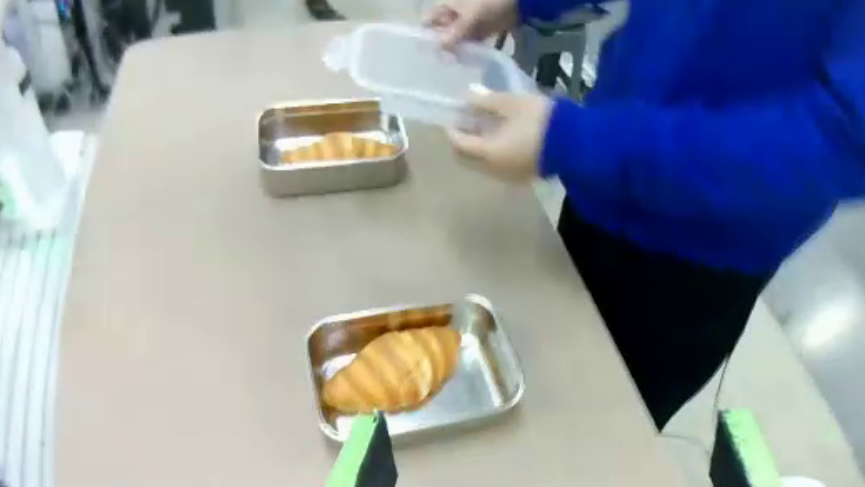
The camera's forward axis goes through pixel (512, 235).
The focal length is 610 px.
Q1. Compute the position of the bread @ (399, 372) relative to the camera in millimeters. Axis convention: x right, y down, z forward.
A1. (-102, 120, 533)

